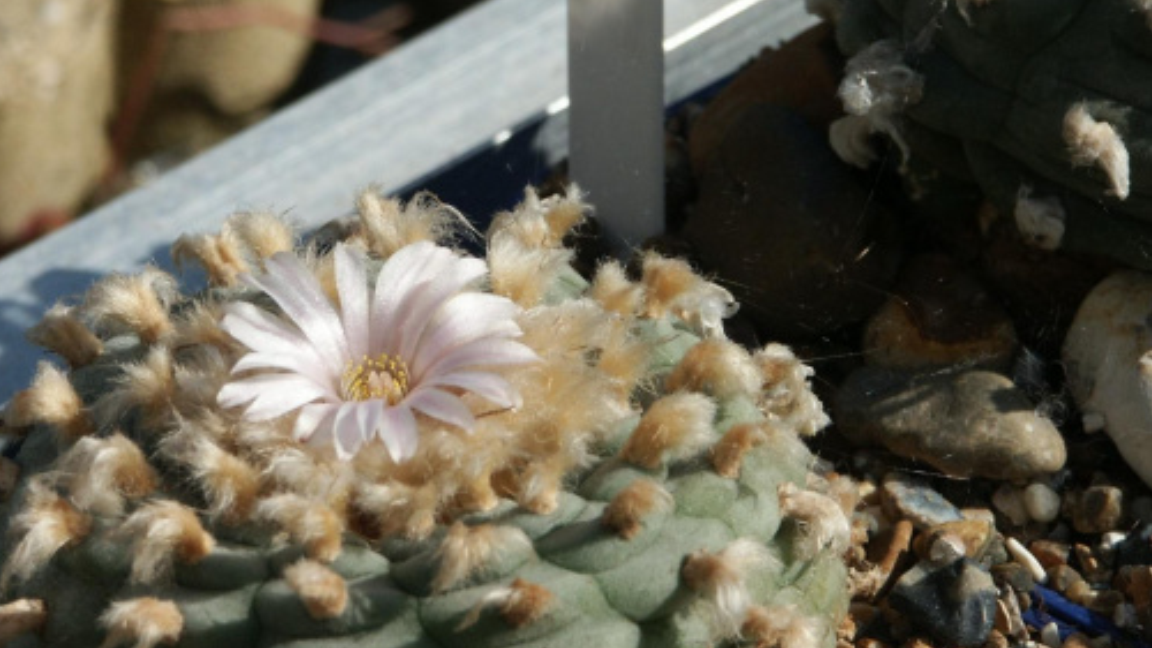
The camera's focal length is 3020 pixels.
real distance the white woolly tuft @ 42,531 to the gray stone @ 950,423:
4.3 inches
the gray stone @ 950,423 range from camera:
13.5 inches
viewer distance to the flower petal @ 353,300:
12.1 inches
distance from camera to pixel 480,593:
11.0 inches
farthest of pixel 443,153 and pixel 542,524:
pixel 443,153
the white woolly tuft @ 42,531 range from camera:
11.4 inches
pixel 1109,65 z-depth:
12.6 inches
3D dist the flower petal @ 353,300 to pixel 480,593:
1.6 inches
